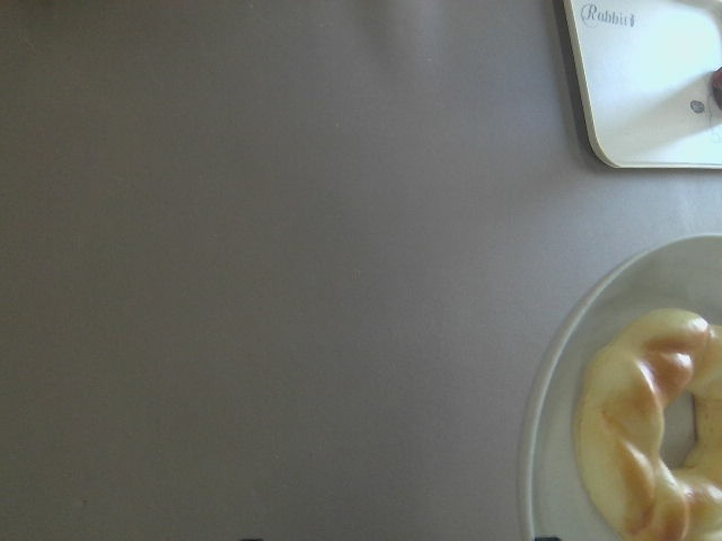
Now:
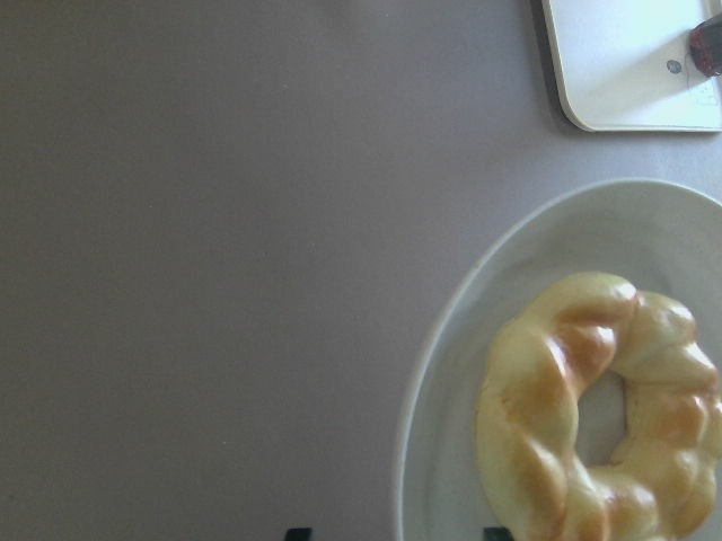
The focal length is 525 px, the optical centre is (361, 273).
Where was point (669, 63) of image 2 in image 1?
[692, 103]
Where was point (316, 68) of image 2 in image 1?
[366, 108]
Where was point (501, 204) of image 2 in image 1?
[534, 236]
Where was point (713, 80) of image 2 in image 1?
out of view
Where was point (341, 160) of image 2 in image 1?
[387, 193]
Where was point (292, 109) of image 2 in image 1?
[344, 146]
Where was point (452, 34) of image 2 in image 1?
[489, 77]
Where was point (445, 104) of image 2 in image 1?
[482, 141]
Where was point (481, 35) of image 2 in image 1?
[515, 77]
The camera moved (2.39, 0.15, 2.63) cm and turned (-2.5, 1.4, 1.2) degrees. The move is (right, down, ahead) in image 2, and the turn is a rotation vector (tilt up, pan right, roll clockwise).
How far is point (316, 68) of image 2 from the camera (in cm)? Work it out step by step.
Same point in image 1: (366, 108)
Lens distortion: small
Corrected for the turn = (366, 108) rotated by (2.5, -1.4, -1.2) degrees = (349, 83)
Parallax in x = 349 - 316 = 33 px
Pixels from centre = 349 - 361 = -12 px
Depth = (focal length * move right - pixels from centre * move ahead) / parallax = (525 * 2.39 - (-12) * 2.63) / 33 = (1254.75 - (-31.56)) / 33 = 1286.31 / 33 = 39.0 cm
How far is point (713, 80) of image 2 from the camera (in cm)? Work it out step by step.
Same point in image 1: out of view, so can't triangulate
Depth by eye ≈ 61.0 cm
